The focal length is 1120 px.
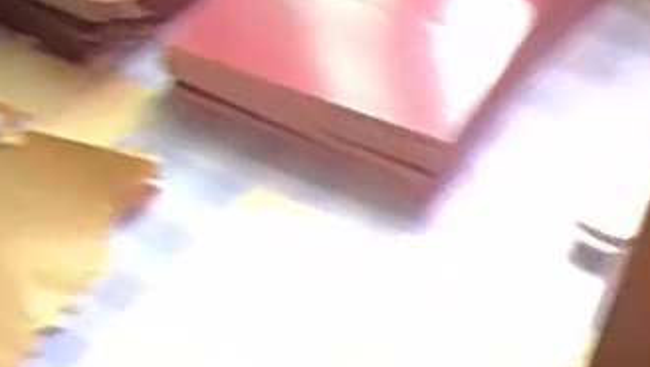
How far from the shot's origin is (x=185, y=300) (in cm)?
54.9

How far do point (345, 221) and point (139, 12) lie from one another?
0.594 feet

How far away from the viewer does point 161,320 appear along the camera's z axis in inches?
21.30

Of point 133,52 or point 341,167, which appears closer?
point 341,167

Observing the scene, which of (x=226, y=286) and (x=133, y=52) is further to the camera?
(x=133, y=52)

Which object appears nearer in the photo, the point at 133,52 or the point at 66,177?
the point at 66,177

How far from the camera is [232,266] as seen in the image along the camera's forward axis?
0.569 metres

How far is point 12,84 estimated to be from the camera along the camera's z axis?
63.6cm

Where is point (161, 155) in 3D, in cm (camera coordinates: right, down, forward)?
(-8.7, -1.5, 59.7)

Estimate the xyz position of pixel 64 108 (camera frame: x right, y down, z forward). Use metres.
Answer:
(-0.147, -0.042, 0.627)

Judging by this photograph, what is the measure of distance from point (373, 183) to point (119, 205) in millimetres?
132

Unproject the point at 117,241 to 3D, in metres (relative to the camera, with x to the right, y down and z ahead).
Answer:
(-0.103, 0.029, 0.557)

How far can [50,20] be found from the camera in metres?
0.652

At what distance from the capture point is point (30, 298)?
523mm

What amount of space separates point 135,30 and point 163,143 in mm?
92

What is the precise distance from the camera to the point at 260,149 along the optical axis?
0.595 m

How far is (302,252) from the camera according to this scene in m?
0.575

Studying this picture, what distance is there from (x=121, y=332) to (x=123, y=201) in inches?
2.95

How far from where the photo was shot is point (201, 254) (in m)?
0.568

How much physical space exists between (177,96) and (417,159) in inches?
5.55

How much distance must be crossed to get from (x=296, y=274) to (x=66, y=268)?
0.373 ft
